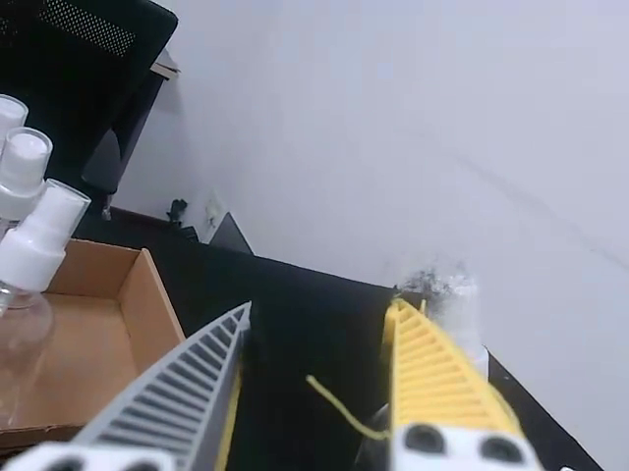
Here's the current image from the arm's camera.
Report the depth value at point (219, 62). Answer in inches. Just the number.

59.5

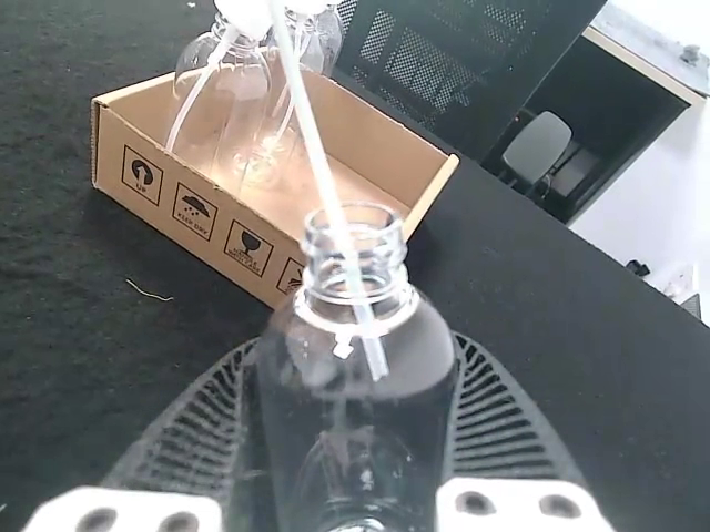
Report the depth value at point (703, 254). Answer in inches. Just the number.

45.6

